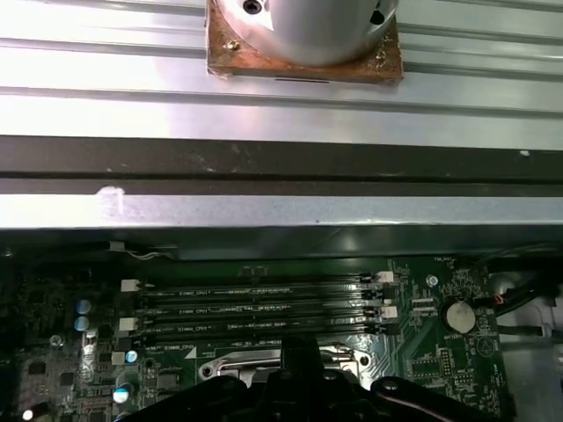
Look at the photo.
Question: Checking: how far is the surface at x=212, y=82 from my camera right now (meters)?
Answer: 0.265

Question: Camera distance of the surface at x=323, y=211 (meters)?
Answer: 0.074

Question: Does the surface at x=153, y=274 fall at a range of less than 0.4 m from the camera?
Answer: Yes

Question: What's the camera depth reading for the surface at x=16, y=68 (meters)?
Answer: 0.246

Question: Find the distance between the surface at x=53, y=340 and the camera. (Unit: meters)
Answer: 0.190

